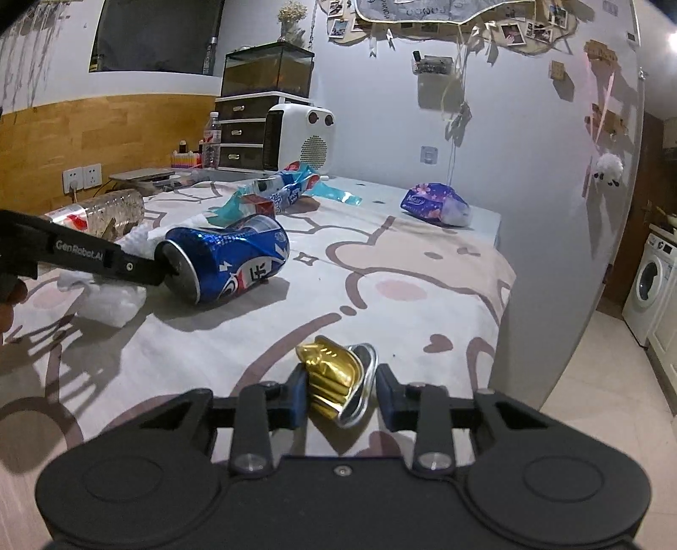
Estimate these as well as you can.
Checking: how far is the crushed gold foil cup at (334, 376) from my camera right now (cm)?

13.3 cm from the camera.

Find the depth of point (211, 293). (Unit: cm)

Estimated at 21.1 cm.

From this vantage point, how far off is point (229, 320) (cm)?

That's 21.9 cm.

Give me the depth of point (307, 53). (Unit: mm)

Estimated at 924 mm.

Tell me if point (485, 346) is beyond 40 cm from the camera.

Nope.

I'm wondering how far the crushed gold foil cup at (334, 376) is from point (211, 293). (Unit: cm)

Roughly 12.5 cm in a straight line.

